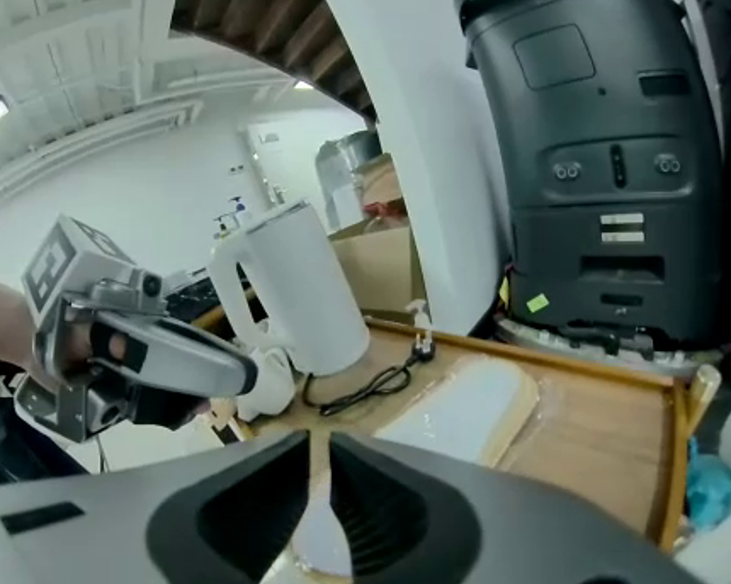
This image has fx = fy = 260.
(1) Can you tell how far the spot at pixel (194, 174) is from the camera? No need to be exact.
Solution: It's roughly 240 centimeters from the lens.
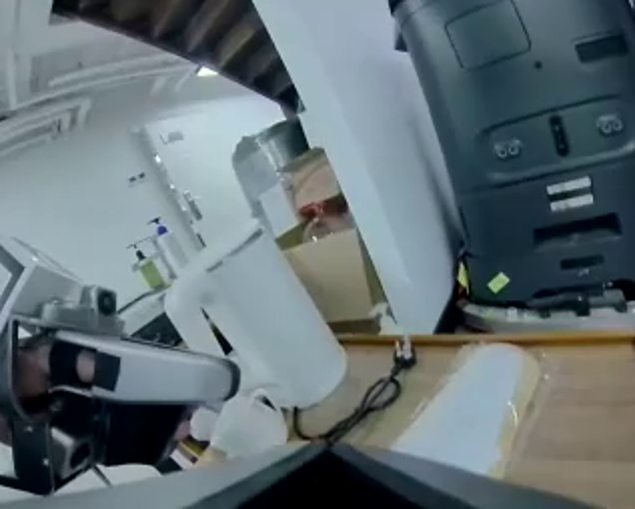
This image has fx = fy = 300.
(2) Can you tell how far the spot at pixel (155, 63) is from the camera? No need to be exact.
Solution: It's roughly 248 centimeters from the lens.
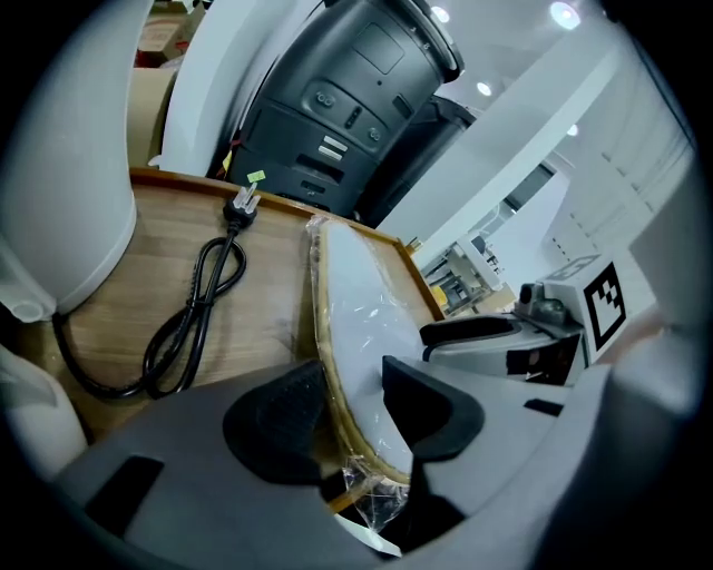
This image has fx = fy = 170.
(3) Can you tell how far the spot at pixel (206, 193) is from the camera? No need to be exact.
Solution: It's roughly 13 centimeters from the lens.
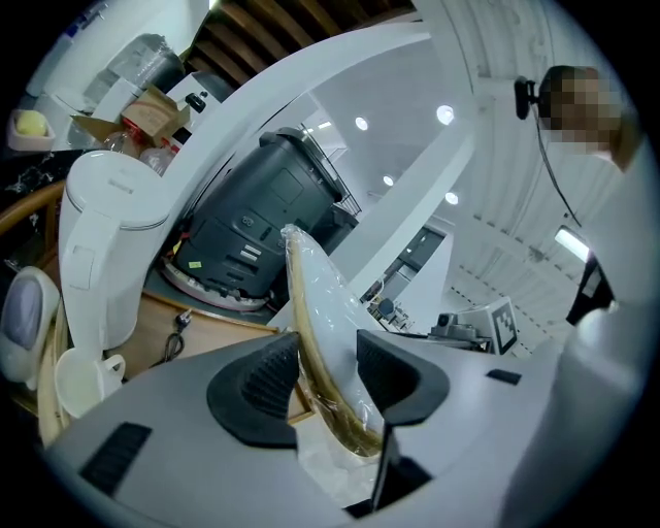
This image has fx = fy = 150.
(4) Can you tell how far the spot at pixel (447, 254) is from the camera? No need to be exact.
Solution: It's roughly 494 centimeters from the lens.
